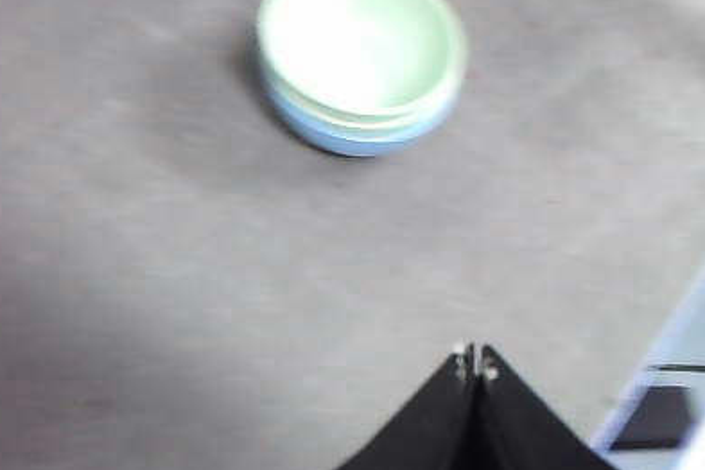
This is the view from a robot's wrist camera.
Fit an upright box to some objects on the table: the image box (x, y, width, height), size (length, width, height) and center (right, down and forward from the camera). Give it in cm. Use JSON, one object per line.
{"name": "blue bowl", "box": [265, 83, 191, 75], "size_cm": [14.2, 4.5, 4.4], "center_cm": [1.0, -7.9, 61.3]}

